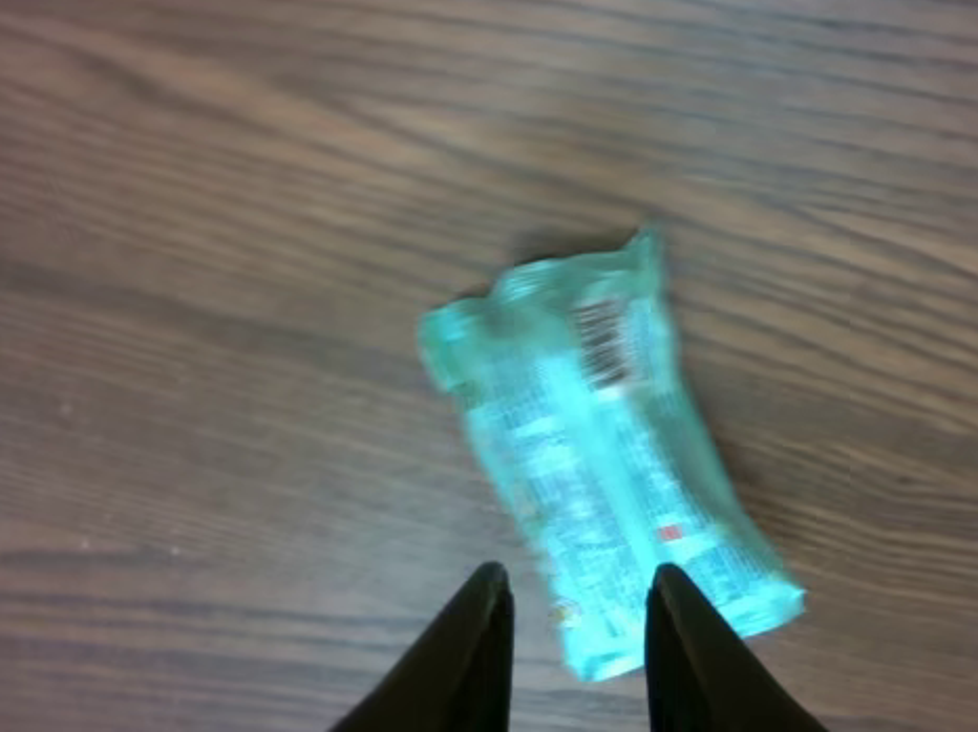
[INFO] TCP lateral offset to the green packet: 0.007 m to the left
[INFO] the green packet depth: 0.183 m
